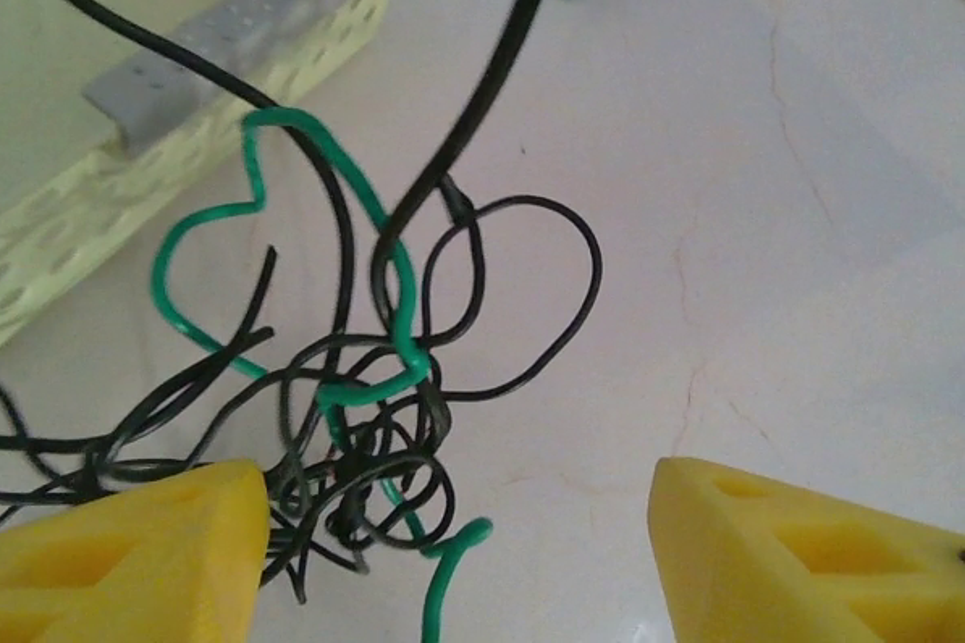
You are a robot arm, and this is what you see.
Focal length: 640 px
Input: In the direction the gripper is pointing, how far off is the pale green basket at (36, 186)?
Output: around 3.0 cm
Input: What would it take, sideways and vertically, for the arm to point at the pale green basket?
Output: 7.1 cm left / 3.6 cm up
